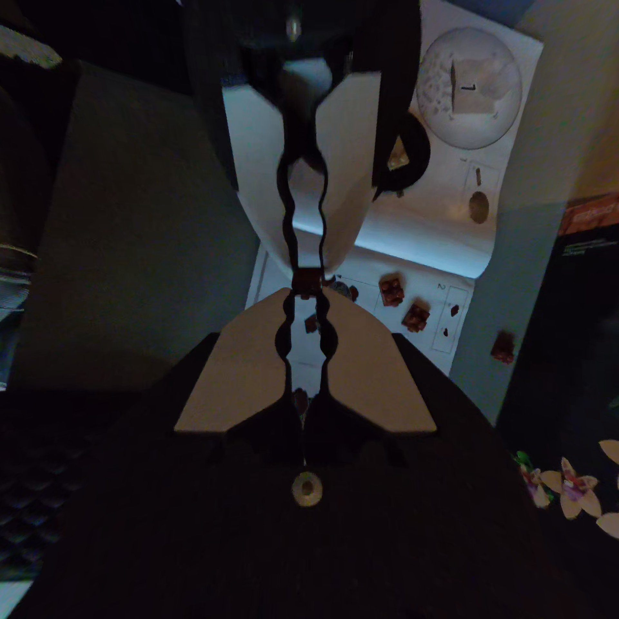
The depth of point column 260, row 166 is 0.124 meters.
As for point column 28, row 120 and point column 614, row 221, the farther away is point column 28, row 120.
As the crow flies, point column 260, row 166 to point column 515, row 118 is 0.227 meters.
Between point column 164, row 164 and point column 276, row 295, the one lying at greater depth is point column 164, row 164.
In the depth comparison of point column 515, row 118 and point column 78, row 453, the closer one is point column 78, row 453.
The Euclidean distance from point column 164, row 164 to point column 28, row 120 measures 0.190 meters.
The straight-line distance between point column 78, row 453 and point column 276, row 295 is 0.182 meters.
